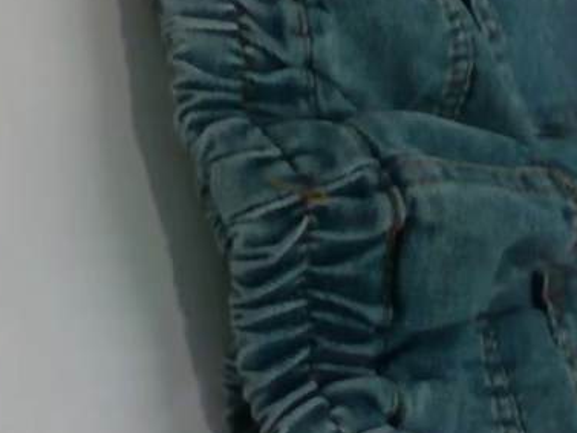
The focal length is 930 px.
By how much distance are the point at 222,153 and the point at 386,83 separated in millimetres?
81

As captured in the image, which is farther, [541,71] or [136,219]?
[541,71]

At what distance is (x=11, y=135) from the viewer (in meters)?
0.26

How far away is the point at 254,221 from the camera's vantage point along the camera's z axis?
0.27 metres

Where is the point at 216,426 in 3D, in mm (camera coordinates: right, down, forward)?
(-22, 64, 283)

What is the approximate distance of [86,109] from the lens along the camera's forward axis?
0.28 metres

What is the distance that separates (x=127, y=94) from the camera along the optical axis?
0.29 m

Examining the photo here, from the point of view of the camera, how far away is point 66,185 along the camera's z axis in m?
0.27

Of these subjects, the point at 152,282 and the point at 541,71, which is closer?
the point at 152,282

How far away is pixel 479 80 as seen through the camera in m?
0.36

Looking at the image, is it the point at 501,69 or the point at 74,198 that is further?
the point at 501,69

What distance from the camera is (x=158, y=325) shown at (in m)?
0.28

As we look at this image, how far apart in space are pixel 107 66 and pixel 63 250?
63 millimetres

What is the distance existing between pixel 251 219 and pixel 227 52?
59mm

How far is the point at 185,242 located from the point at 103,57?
6.4 cm

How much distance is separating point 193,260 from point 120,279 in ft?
0.09

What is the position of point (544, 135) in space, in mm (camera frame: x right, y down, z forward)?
(106, -34, 394)

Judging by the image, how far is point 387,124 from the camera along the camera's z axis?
311 millimetres

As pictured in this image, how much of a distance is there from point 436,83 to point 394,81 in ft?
0.06

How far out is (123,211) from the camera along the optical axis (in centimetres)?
28.1

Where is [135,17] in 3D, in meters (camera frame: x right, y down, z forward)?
(-0.050, -0.065, 0.303)
